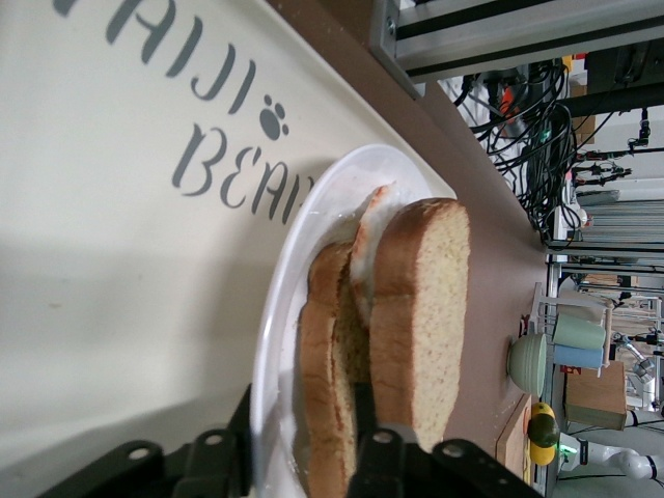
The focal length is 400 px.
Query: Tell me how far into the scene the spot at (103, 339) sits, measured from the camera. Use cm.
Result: 13.0cm.
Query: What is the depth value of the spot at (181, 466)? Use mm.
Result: 110mm.
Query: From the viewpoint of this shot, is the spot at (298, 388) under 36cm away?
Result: Yep.
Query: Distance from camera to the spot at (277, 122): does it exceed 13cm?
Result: Yep.
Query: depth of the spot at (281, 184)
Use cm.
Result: 20.2cm.
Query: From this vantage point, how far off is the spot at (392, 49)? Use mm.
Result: 282mm.
